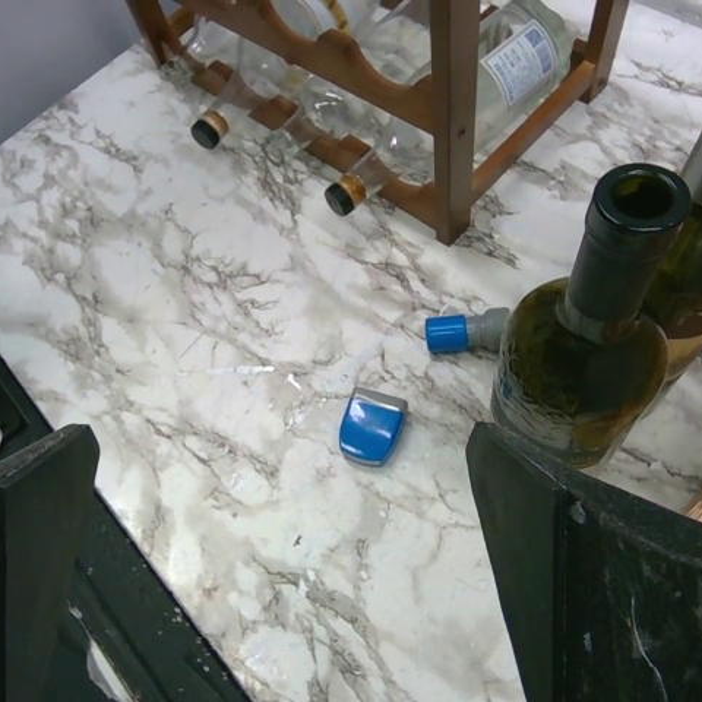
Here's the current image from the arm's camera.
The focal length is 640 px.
### Which direction would be a mistaken instruction for sliding from the small blue plastic cap located at (373, 420) over to the wine bottle located at (584, 351) in this image, left or right?
left

### Once the picture is given a quarter turn to the right, is the wine bottle located at (584, 351) positioned higher or lower than the small blue plastic cap located at (373, 420)?
lower

### If they were matching objects, which would take up fewer pixels in this wrist-camera shot, the small blue plastic cap located at (373, 420) or the wine bottle located at (584, 351)?
the small blue plastic cap

### Stretching a string straight from the camera to each, which of the small blue plastic cap located at (373, 420) or the wine bottle located at (584, 351) needs more string?
the small blue plastic cap

